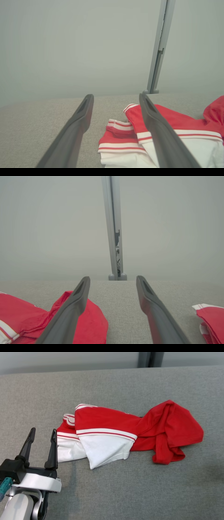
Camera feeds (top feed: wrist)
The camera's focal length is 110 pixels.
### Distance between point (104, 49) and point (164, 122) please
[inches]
22.9 inches.

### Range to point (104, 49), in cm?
61.1 centimeters.

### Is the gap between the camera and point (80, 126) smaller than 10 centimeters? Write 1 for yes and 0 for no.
1

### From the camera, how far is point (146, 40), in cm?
61.6 centimeters.

